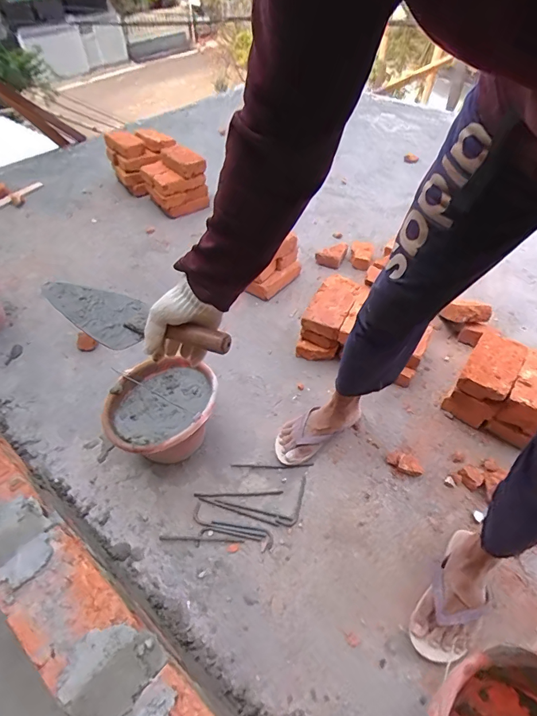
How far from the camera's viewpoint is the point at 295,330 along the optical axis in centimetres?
121.9

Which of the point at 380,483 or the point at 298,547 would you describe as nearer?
the point at 298,547

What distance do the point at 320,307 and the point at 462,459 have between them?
51.1 centimetres

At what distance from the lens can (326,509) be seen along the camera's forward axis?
34.09 inches

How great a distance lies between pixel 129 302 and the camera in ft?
2.080

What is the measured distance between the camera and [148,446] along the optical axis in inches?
31.67

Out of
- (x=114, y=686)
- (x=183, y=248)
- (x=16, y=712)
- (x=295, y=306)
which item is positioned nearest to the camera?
(x=114, y=686)

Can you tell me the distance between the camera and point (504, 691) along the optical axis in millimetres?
539

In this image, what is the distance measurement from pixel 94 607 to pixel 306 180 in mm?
571

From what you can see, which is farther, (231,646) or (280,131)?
(231,646)

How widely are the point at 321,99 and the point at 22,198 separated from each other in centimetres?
174.6

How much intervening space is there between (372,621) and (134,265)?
50.10 inches

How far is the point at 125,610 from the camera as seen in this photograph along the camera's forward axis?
19.97 inches

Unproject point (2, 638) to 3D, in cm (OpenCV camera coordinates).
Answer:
(-46.3, 48.8, 68.9)

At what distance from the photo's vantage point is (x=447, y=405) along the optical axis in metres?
1.027

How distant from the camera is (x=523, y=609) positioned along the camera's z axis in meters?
0.740

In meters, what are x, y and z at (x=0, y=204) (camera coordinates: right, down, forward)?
(-1.090, -0.625, 1.611)

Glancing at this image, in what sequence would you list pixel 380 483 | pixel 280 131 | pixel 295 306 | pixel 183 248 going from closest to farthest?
pixel 280 131 < pixel 380 483 < pixel 295 306 < pixel 183 248

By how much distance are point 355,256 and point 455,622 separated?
1095 millimetres

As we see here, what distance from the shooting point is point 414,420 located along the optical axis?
3.328 ft

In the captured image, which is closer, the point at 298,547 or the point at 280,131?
the point at 280,131

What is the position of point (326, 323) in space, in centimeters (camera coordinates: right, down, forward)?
(15.2, -9.2, 104.5)

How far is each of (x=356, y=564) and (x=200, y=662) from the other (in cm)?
33.5
